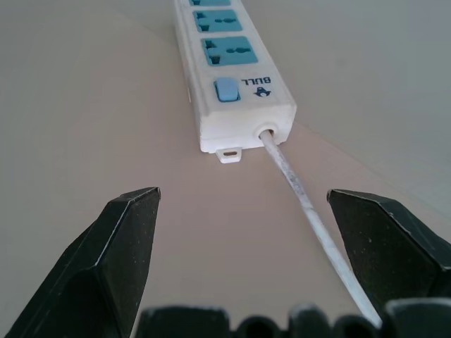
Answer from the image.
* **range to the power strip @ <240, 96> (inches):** 6.7
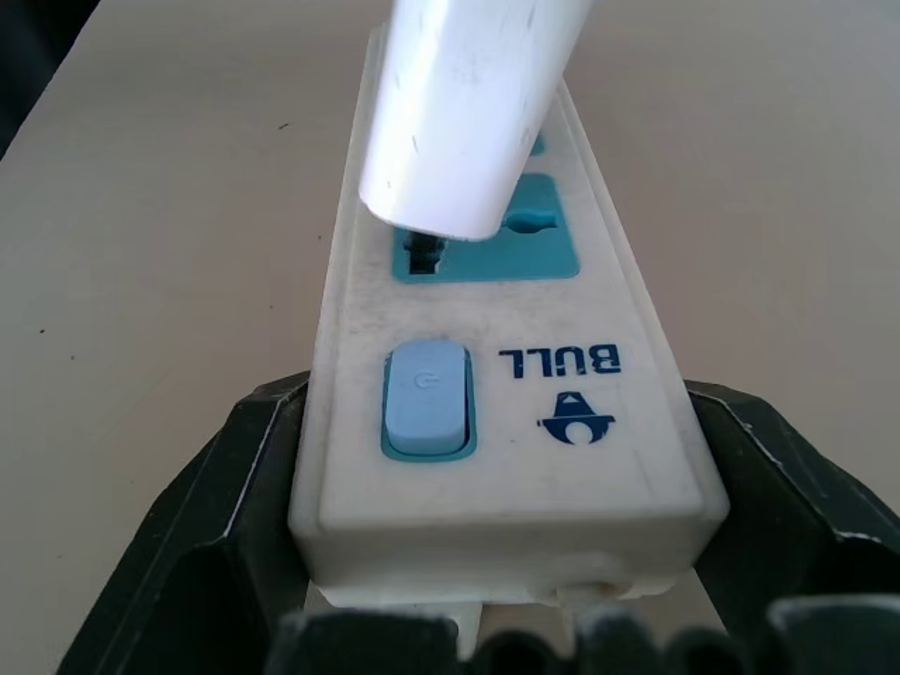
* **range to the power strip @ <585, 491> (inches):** 2.8
